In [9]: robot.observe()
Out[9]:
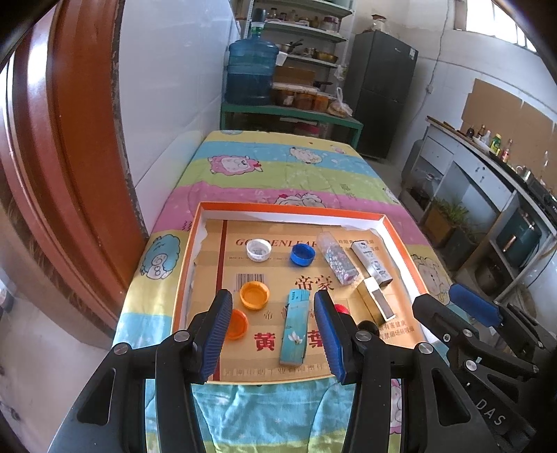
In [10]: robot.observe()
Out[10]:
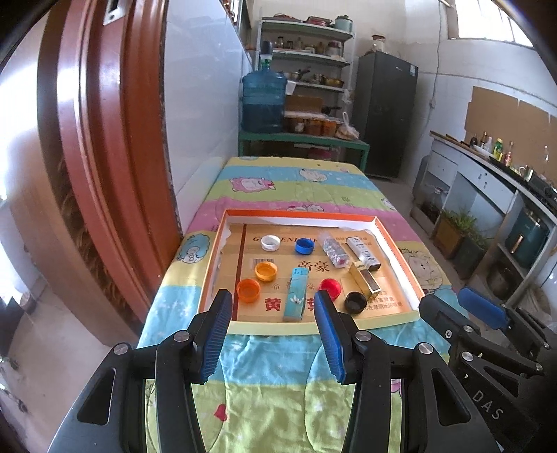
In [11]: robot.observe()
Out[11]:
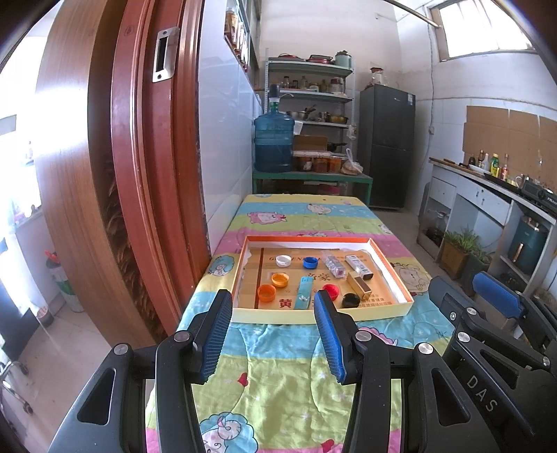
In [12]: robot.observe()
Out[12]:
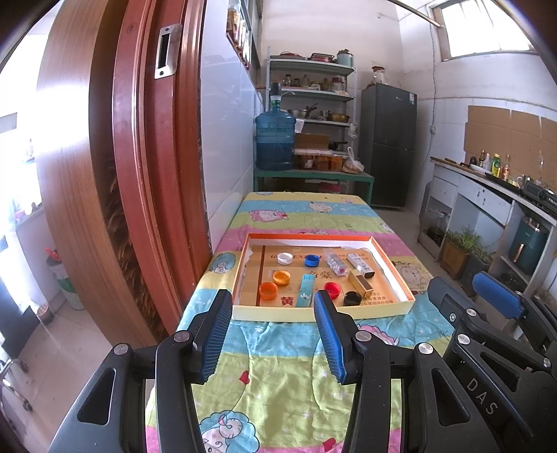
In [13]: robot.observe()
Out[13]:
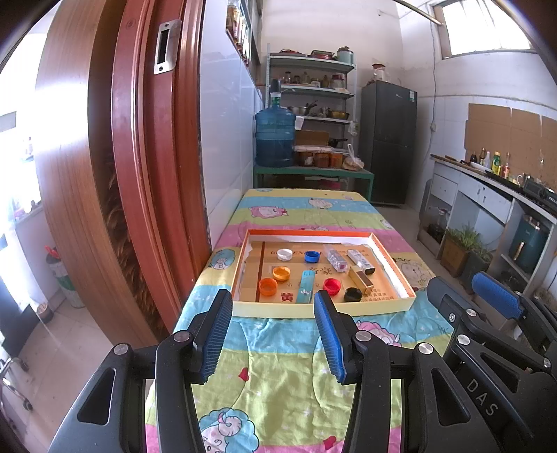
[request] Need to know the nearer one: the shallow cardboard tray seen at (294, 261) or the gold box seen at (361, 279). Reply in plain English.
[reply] It's the gold box.
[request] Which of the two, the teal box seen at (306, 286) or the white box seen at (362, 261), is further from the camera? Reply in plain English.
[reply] The white box sits farther back.
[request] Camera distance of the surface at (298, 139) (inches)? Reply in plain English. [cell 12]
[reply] It's 53.3in away.
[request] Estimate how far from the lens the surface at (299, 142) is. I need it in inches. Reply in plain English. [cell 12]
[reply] The depth is 53.6in.
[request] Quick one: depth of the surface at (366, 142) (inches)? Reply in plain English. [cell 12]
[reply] I'd estimate 83.4in.
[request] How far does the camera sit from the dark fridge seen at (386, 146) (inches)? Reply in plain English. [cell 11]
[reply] It's 78.9in away.
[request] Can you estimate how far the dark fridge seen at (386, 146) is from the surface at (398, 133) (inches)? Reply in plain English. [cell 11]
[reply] About 9.0in.
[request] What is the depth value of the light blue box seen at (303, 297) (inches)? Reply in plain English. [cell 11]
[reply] Roughly 13.3in.
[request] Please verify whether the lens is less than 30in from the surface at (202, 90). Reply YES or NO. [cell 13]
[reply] YES
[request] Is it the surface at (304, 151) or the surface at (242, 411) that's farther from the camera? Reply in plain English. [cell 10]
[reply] The surface at (304, 151) sits farther back.
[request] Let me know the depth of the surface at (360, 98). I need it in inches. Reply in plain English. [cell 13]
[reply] I'd estimate 81.0in.
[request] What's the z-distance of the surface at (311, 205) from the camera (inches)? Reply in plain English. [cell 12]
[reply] It's roughly 30.3in from the lens.
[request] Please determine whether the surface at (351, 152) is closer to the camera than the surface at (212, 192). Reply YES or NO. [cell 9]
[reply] NO
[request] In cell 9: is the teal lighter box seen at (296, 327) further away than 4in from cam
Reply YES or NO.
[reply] YES
